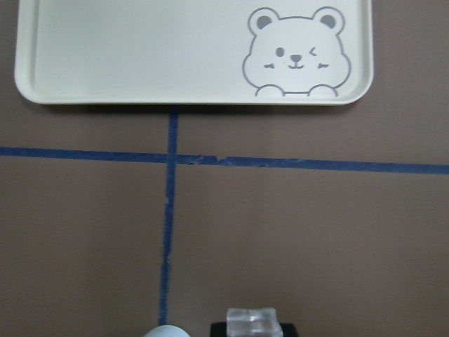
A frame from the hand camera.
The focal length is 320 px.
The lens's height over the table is 13.6 inches.
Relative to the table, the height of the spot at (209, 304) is 0.0 inches.
